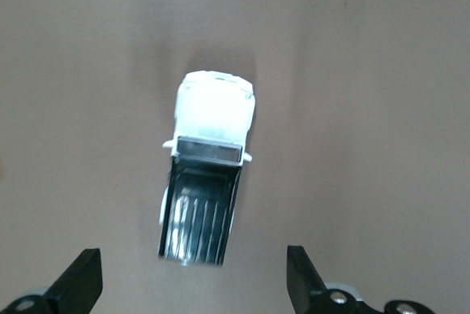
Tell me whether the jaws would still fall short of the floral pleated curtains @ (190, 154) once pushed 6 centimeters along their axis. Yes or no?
I'd need a view that shows the floral pleated curtains, and this one doesn't.
